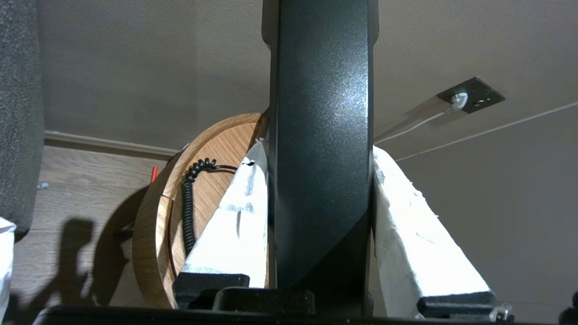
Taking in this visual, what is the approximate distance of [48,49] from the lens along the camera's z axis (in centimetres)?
41.1

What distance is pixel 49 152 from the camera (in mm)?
727

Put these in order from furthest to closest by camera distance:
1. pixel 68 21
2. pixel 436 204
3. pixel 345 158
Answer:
1. pixel 436 204
2. pixel 68 21
3. pixel 345 158

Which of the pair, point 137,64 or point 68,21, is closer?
point 68,21

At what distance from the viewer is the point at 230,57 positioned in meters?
0.48

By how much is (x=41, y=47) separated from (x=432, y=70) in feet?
2.19

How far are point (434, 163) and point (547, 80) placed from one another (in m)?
0.42

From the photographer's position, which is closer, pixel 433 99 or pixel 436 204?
pixel 433 99

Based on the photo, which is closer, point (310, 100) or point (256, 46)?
point (310, 100)

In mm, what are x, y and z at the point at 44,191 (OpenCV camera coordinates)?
(-602, 62, 709)

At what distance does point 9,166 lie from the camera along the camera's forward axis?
310mm

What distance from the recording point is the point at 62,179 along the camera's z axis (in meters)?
0.74

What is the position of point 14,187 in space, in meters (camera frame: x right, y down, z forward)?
(-0.333, 0.026, 0.350)

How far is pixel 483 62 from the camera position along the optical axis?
1.876ft

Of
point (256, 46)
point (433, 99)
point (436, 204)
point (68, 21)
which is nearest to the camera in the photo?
point (68, 21)

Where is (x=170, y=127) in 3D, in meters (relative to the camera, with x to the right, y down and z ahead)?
(-0.289, -0.095, 0.707)

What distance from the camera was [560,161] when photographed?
29.00 inches

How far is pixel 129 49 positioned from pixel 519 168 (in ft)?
3.17

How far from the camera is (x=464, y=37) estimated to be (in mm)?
509

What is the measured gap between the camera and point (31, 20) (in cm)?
33.6

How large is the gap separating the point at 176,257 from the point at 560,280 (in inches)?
34.78

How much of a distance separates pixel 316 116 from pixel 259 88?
512 millimetres

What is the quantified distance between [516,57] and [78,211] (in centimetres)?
104.4
